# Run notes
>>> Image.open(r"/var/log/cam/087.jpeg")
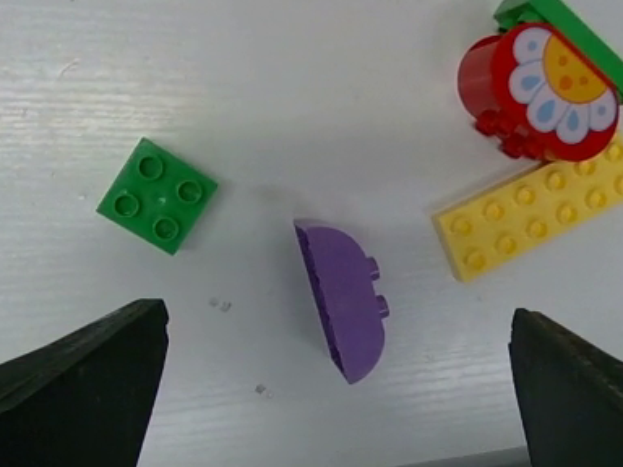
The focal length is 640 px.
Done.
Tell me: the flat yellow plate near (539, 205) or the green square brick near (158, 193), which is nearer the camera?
green square brick

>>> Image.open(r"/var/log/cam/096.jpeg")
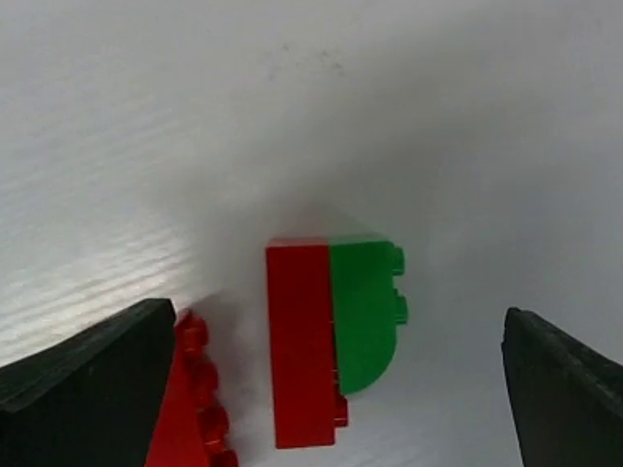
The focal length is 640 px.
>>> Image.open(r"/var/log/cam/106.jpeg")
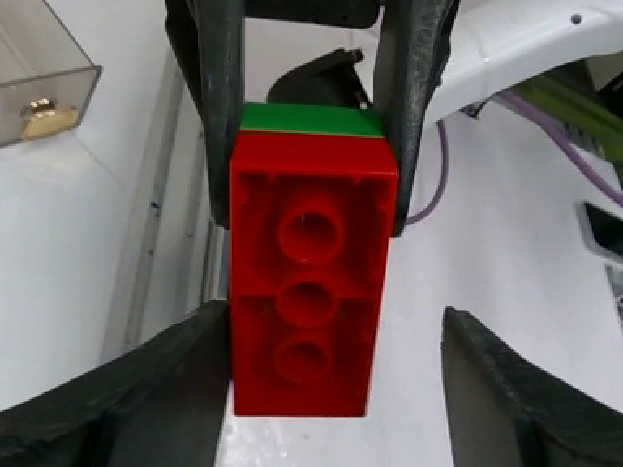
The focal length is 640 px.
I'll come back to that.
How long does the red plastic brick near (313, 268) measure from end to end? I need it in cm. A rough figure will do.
7

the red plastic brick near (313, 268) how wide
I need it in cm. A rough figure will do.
3

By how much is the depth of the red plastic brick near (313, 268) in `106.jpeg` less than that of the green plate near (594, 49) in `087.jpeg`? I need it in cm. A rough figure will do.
12

